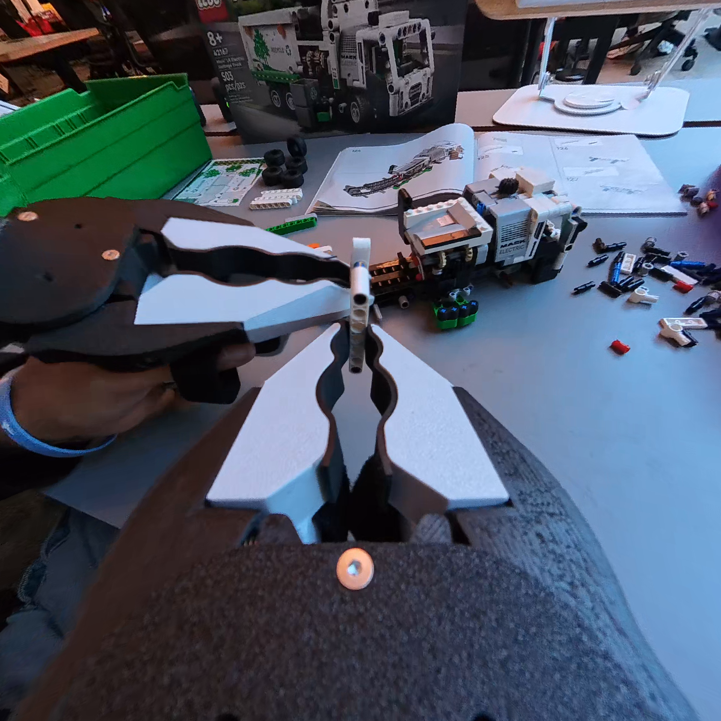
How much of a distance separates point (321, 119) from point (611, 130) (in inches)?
15.96

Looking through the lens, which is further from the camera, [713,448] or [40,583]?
[40,583]

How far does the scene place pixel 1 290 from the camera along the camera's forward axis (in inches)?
4.39

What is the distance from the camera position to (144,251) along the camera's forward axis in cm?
13.9

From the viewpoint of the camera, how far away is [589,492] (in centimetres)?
16.4

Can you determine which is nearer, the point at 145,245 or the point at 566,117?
the point at 145,245

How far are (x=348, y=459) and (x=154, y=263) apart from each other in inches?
5.87

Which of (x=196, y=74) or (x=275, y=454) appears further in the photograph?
(x=196, y=74)

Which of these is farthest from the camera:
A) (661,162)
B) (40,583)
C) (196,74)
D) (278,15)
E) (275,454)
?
(196,74)

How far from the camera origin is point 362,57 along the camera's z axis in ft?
1.369

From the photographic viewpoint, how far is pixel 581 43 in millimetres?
2704

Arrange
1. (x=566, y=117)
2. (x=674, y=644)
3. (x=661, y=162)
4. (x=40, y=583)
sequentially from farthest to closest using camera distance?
1. (x=566, y=117)
2. (x=661, y=162)
3. (x=40, y=583)
4. (x=674, y=644)

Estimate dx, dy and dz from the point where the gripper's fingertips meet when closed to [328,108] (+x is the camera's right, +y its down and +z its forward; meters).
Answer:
(-0.048, -0.375, 0.317)

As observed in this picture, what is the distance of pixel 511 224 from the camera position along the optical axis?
0.699 feet

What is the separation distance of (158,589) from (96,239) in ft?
0.471

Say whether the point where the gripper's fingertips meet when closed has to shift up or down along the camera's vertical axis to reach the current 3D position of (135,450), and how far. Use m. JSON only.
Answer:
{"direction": "down", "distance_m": 0.078}

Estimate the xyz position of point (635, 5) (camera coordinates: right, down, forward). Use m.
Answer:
(0.274, -0.354, 0.301)

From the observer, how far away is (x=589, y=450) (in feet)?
0.577

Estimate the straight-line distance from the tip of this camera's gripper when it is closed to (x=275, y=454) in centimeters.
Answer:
9.0

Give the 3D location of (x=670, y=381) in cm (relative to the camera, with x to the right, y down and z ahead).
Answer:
(19.8, 1.4, 19.3)

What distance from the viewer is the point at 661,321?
21.7 cm

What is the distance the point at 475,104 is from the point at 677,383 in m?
0.536

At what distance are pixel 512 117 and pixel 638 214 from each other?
0.270 metres

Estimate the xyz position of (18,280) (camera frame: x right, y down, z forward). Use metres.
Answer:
(-0.129, -0.030, 0.114)

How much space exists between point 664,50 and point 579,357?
433.1 cm

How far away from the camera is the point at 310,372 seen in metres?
0.101

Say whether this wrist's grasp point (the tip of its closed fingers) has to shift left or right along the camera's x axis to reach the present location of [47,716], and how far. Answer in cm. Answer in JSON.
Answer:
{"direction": "left", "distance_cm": 3.9}
